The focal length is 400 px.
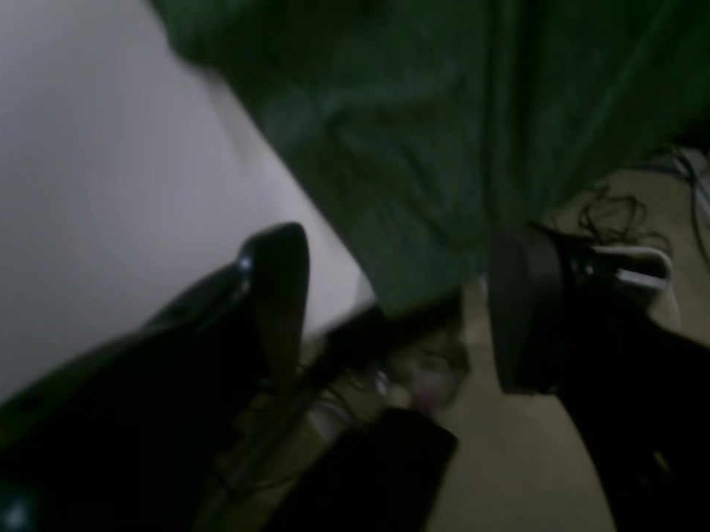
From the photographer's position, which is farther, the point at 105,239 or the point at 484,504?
the point at 484,504

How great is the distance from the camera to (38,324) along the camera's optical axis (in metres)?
0.292

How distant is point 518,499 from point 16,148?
3.983 feet

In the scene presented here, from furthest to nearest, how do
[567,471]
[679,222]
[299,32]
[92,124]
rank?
[567,471] > [679,222] > [92,124] > [299,32]

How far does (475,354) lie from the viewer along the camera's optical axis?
0.950m

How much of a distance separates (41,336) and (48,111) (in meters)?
0.155

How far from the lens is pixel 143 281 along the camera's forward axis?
235 mm

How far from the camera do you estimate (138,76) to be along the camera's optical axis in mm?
189

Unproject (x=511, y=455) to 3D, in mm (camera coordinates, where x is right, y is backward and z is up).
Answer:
(408, -996, -495)

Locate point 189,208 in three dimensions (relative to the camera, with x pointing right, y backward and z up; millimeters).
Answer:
(-78, -203, 27)

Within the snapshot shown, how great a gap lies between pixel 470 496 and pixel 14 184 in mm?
1187

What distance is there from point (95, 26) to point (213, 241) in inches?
4.09

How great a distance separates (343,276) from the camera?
0.179 meters

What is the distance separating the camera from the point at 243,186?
185 mm

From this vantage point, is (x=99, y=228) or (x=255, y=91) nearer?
(x=255, y=91)

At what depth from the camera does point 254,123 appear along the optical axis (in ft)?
0.561

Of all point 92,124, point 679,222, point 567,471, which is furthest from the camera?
point 567,471

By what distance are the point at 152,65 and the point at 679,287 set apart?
956 millimetres

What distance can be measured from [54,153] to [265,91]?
138 mm

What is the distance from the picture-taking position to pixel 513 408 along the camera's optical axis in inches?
37.67

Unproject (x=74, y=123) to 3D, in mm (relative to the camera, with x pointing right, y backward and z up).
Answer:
(-137, -217, 71)

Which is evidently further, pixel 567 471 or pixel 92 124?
pixel 567 471

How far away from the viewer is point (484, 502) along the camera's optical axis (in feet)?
3.489
